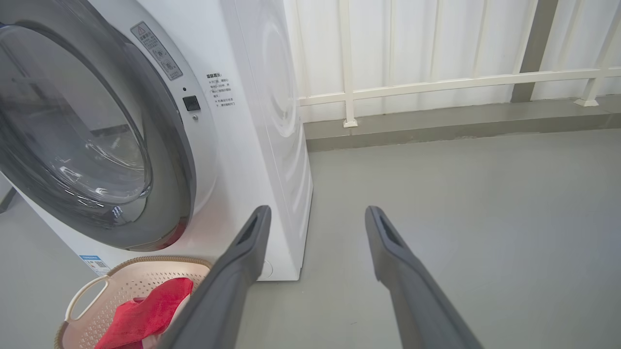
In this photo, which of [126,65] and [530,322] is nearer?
[126,65]

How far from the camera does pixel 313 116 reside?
1.199 meters

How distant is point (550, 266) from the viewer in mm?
493

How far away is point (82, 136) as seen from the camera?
420mm

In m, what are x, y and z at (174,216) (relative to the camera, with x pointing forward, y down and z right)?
(0.383, 0.072, -0.218)

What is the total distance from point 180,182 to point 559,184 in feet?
3.370

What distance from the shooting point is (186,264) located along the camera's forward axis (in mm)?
517

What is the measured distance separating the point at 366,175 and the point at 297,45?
0.634 meters

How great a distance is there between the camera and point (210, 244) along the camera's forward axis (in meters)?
0.501

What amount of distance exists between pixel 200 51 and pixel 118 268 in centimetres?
51.8

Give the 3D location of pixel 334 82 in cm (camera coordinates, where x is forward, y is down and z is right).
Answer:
(109.3, -41.6, 11.6)

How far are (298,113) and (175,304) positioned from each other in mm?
524

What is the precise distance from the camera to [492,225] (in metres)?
0.620

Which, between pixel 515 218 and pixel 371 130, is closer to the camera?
pixel 515 218

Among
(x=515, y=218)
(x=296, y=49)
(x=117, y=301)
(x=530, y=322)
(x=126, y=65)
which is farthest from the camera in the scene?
(x=296, y=49)

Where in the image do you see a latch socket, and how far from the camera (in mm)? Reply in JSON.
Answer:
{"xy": [190, 103], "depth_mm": 358}

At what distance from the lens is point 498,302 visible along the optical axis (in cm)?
45.4

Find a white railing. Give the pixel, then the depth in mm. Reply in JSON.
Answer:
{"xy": [436, 82], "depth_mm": 1020}

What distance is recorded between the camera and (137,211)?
41.4 cm
